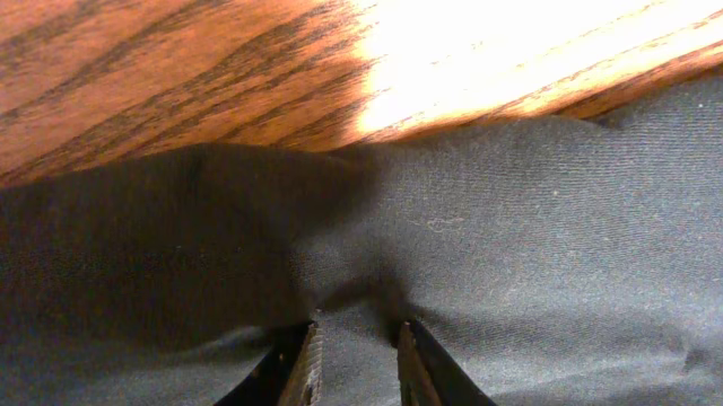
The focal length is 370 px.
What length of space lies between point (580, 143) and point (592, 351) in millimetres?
68

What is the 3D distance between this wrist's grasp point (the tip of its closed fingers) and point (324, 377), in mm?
23

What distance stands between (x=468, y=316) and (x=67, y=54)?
0.109 m

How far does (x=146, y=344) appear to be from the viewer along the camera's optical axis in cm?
8.8

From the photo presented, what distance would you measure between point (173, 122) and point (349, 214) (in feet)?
0.144

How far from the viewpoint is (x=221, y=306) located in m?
0.088

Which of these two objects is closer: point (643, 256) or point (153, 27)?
point (153, 27)

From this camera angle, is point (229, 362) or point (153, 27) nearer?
point (153, 27)

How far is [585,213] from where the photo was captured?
0.301 ft

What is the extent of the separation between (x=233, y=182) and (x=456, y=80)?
0.187 ft

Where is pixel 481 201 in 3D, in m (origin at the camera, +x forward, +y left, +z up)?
(0.087, -0.028, 0.001)

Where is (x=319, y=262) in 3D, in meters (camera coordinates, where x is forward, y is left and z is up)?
(0.088, 0.010, -0.014)

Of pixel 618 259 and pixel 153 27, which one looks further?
pixel 618 259

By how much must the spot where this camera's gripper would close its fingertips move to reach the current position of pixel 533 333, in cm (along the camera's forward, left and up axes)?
(1.0, -5.0, -0.4)

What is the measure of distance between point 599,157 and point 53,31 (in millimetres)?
118

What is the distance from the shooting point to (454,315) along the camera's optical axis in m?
0.100

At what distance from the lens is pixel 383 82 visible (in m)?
0.084

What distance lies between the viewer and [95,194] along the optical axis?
80 millimetres

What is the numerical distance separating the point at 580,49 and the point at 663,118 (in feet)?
0.084

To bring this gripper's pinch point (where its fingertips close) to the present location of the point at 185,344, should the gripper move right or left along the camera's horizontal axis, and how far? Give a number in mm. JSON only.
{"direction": "left", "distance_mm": 42}

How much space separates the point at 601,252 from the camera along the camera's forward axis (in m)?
0.097

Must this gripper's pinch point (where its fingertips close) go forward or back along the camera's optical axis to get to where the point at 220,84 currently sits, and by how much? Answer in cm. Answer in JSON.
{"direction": "back", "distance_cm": 1.7}

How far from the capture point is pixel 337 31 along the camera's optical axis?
0.255 feet

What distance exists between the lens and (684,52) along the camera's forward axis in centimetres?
9.4

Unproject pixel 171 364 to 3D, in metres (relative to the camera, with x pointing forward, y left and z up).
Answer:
(0.092, 0.049, -0.041)
